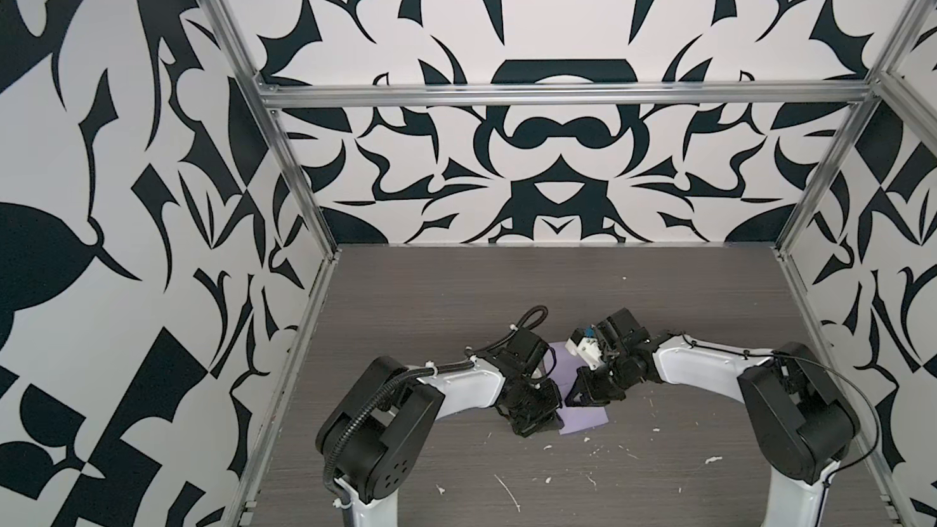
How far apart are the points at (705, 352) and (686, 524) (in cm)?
36.5
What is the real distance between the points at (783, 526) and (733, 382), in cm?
20.9
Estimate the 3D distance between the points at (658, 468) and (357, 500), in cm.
55.8
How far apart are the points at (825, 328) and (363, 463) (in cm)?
108.3
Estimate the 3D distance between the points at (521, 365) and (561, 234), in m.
0.57
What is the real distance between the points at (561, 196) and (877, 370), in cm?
76.5
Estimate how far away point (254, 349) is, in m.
0.97
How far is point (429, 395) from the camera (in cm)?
51.3
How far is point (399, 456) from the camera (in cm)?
50.4
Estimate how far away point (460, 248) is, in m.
1.25
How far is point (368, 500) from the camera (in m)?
0.51
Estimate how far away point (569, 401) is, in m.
0.92
